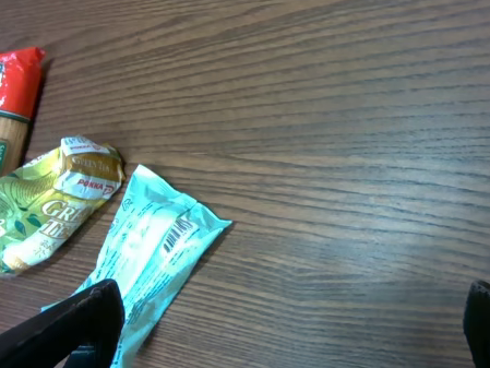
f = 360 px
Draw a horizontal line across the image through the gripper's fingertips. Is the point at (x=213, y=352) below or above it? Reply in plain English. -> In the image, the point at (x=213, y=352) is below the gripper's fingertips.
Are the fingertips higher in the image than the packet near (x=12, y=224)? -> No.
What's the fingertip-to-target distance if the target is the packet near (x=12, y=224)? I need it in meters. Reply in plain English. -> Around 0.258 meters, I'd say.
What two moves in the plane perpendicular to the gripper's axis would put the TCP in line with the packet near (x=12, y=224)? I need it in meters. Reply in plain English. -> Go 0.204 meters to the left and 0.071 meters down.
